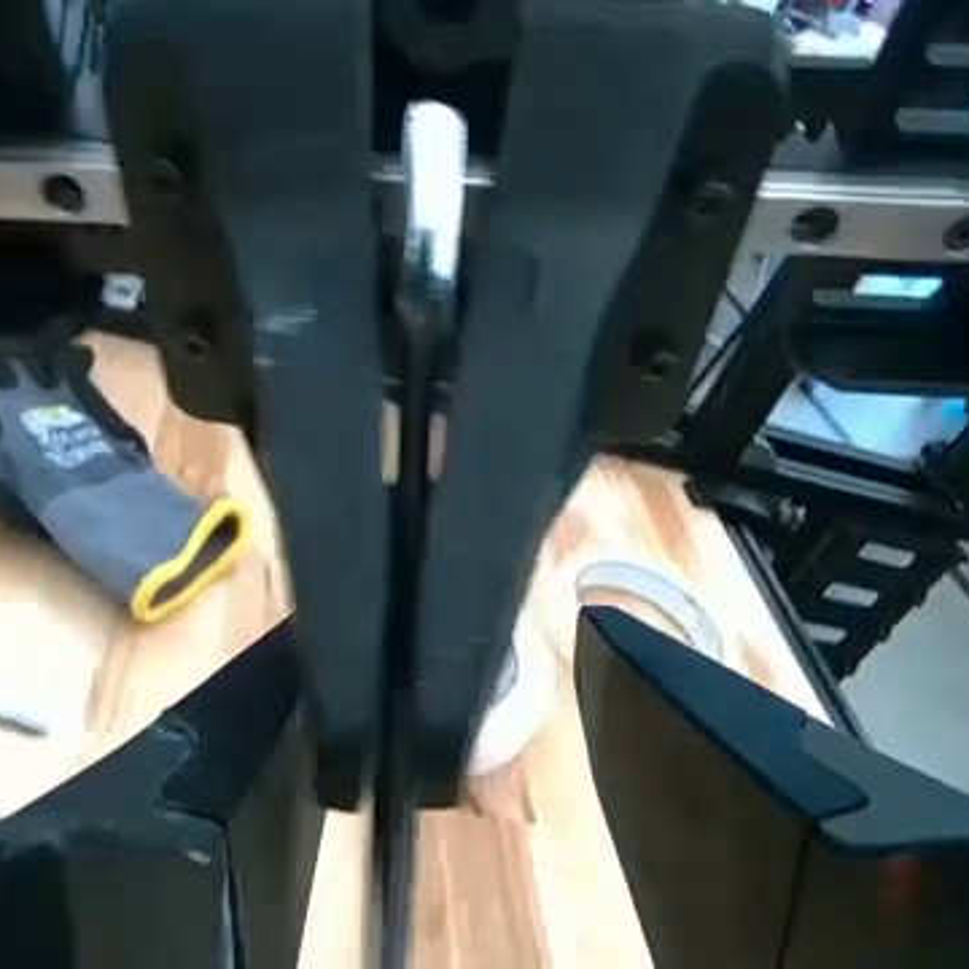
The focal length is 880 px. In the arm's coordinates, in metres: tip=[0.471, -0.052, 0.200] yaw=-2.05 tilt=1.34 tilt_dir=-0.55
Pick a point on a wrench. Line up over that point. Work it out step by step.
Wrench: pixel (432, 203)
Going straight down, the gripper lands at: (470, 645)
Gap right in the image ≈ -0.020 m
Gap up in the image ≈ 0.006 m
Image right, in the arm's axes = (cos(yaw), sin(yaw)) = (cos(-2.05), sin(-2.05)) = (-0.461, -0.887)
Image up, in the arm's axes = (-sin(yaw), cos(yaw)) = (0.887, -0.461)
Move = gap right * image right + gap up * image up = -0.020 * (-0.461, -0.887) + 0.006 * (0.887, -0.461) = (0.015, 0.015) m
New position = tip + move = (0.471, -0.052) + (0.015, 0.015) = (0.486, -0.037) m
Length of the move = sqrt(0.015^2 + 0.015^2) = 0.021 m
Already lined up (within 0.02 m)? 0.021 >= 0.02, so no
